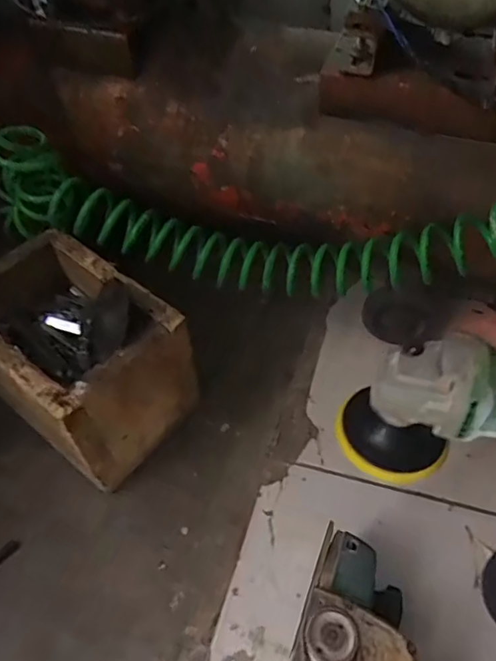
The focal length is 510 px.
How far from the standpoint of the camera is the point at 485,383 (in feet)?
1.096

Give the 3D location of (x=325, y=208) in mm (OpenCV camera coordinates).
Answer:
(84, -132, 534)

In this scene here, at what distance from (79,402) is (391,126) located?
1.222 feet

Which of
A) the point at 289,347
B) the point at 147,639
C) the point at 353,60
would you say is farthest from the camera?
the point at 289,347

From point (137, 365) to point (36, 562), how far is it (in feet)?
0.746

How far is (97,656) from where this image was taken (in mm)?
494

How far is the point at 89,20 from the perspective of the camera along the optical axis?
20.56 inches

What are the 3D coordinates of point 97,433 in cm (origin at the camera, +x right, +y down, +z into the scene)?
(-13.2, 9.1, 49.2)

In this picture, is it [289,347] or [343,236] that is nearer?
[343,236]

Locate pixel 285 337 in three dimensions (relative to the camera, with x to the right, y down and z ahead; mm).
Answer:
(50, 7, 647)

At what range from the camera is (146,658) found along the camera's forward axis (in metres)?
0.491

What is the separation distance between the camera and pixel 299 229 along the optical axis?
1.853 ft

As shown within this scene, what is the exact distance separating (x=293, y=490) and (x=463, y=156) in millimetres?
382

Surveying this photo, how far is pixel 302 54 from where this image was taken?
1.598 feet

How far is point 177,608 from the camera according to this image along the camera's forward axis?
508 millimetres

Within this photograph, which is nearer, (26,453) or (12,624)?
(12,624)

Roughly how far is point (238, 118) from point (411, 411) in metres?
0.329

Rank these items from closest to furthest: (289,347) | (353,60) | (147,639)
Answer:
1. (353,60)
2. (147,639)
3. (289,347)

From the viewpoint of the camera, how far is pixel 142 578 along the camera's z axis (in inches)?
20.78

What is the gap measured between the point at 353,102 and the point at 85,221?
294 millimetres

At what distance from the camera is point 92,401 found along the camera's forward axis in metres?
0.458

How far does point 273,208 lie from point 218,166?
0.237 feet
